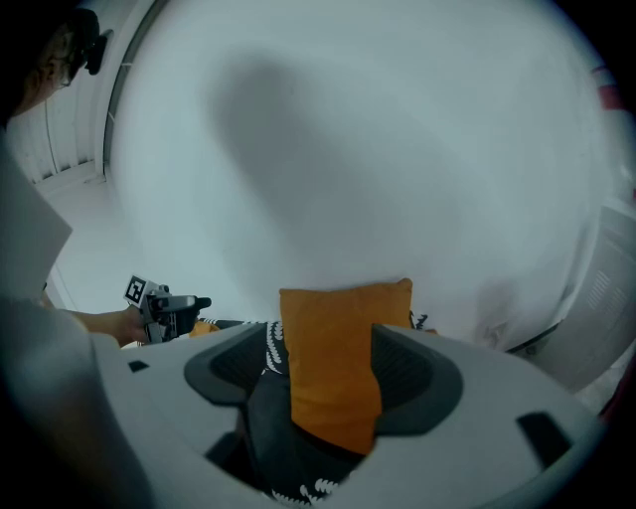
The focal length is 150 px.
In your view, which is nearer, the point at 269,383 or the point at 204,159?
the point at 204,159

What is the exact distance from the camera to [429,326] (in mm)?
384

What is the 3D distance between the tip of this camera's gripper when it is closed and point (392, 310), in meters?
0.260

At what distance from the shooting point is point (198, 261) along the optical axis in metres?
0.590

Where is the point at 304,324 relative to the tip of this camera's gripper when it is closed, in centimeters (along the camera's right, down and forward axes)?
(-2.5, 14.0, 26.9)

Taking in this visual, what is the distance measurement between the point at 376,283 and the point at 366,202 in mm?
204

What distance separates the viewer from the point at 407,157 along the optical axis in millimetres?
226

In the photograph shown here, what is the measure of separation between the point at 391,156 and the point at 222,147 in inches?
16.50

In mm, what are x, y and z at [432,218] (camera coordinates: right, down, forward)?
(238, -70, 259)

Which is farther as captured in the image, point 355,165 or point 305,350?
point 305,350

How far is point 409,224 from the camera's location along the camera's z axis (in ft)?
0.921

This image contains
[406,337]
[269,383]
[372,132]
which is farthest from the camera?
[269,383]

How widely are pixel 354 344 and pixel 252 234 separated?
39.2 centimetres

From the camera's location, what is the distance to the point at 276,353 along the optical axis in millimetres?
570

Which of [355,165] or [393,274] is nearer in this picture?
[355,165]

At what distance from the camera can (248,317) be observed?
657mm

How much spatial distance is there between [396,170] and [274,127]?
0.270 metres

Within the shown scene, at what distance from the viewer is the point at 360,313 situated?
31.0 cm

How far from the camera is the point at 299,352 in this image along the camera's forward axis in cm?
37.3

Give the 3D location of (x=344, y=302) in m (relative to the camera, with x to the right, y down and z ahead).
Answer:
(0.065, 0.119, 0.342)

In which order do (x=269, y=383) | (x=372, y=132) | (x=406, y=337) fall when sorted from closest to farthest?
1. (x=406, y=337)
2. (x=372, y=132)
3. (x=269, y=383)

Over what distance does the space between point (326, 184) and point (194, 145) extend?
458mm

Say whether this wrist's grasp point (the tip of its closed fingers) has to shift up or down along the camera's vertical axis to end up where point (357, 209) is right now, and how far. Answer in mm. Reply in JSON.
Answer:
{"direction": "up", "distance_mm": 144}

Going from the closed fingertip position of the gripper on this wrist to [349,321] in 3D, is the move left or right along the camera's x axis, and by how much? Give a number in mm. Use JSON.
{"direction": "right", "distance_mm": 80}

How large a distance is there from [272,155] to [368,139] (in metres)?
0.206

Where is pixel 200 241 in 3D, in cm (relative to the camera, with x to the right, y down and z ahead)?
(-47.4, -4.6, 52.0)

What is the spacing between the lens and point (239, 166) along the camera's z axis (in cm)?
33.2
